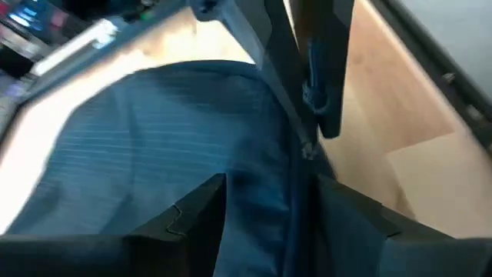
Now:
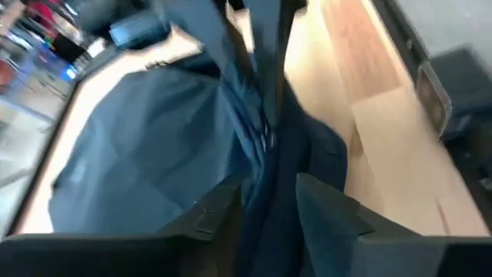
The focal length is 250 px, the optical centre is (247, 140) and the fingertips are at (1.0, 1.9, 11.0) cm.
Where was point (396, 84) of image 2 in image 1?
[444, 129]
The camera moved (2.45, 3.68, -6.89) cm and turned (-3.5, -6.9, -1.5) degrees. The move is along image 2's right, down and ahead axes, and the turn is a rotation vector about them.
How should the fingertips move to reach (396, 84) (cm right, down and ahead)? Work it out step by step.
Same point in image 1: (444, 129)
Lens distortion: small
With the camera's turn undone = (444, 129) rotated by (3.5, 6.9, 1.5) degrees = (500, 118)
Parallax in x = 500 - 396 = 104 px
Pixels from centre = 500 - 247 = 253 px
Depth = (focal length · move right - pixels from centre · move ahead) / parallax = (250 · 2.45 - 253 · (-6.89)) / 104 = (612.5 - (-1743.17)) / 104 = 2355.67 / 104 = 22.7 cm
Right of the camera ≈ 13.7 cm
Down from the camera ≈ -5.2 cm
Offset = (right, down, depth) - fingertips = (13.7, -5.2, 22.7) - (1.0, 1.9, 11.0) = (12.7, -7.1, 11.7) cm
Between the fingers? no
